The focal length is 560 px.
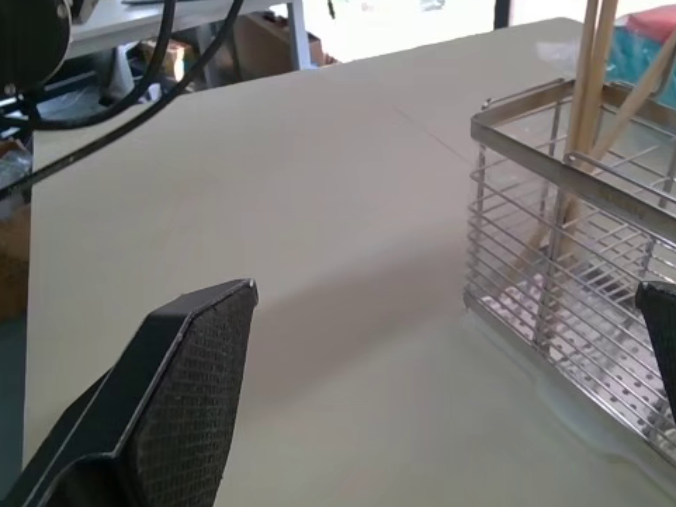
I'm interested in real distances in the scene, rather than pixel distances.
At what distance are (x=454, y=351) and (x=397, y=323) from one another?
0.044m

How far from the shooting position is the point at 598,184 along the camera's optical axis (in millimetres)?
221

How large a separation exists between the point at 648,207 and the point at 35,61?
251mm

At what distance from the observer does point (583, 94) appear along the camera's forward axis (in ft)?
0.935

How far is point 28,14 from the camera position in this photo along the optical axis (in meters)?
0.222

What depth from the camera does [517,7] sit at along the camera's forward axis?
112.1cm

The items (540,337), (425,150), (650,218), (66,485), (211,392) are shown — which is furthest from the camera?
(425,150)

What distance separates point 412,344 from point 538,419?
0.292 ft

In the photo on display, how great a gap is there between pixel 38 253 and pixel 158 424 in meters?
0.462

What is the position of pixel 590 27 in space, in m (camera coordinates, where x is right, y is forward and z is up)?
(0.124, 0.265, 0.111)

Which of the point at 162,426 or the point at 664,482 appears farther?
the point at 664,482

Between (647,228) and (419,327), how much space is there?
0.178 m

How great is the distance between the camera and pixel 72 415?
63 mm

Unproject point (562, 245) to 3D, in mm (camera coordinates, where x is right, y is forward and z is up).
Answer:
(117, 281, 4)

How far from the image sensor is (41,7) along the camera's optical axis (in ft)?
0.731

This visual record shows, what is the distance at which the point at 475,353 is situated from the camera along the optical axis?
340mm

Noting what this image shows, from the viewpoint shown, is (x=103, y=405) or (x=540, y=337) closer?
(x=103, y=405)

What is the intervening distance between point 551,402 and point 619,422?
36mm

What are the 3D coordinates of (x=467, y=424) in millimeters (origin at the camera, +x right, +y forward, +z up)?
(72, 300, -95)

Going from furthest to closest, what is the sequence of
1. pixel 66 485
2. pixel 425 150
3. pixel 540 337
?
pixel 425 150, pixel 540 337, pixel 66 485

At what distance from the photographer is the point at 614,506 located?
255 mm

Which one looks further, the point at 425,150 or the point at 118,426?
the point at 425,150

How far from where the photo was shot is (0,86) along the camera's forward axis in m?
0.230
